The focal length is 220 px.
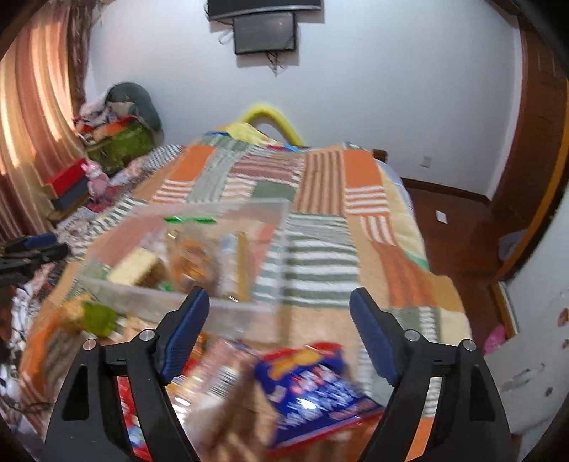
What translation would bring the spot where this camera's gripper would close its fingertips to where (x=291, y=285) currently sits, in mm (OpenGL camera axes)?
(14, -22, -129)

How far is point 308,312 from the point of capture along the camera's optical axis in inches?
8.94

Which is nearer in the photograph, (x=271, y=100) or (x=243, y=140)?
(x=243, y=140)

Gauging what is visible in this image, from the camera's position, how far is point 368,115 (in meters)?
1.251

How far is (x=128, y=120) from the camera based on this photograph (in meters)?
1.214

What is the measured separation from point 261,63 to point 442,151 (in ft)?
4.875

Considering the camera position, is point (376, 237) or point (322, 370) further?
point (376, 237)

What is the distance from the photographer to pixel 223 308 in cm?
16.6

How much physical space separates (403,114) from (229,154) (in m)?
1.280

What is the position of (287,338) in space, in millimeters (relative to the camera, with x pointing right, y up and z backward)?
(9, -104, -208)

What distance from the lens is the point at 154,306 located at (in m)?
0.188

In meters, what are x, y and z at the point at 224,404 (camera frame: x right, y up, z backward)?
(-0.042, -0.132, -0.132)

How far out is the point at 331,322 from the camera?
213 mm

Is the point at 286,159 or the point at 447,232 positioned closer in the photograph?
the point at 286,159

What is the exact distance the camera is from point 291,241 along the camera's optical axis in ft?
1.043

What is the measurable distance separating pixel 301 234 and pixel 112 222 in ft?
1.697

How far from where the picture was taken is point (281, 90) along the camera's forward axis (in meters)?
1.236

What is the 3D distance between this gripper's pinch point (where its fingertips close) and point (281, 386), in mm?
74

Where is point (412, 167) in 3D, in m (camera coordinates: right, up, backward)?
(1.054, 0.542, -1.438)

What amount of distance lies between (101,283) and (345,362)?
26.7 centimetres

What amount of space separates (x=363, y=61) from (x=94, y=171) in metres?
1.672

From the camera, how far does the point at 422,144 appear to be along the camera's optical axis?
1286mm

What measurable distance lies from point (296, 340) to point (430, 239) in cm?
130.3

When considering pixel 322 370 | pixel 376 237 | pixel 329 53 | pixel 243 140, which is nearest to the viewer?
pixel 322 370

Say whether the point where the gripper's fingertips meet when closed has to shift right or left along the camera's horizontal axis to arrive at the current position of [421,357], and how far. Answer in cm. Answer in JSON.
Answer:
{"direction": "right", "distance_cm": 5.0}

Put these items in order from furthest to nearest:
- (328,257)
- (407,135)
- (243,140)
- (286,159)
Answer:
(407,135) > (243,140) > (286,159) > (328,257)

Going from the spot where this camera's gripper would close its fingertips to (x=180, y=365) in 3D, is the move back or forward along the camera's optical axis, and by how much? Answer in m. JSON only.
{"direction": "back", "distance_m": 0.061}
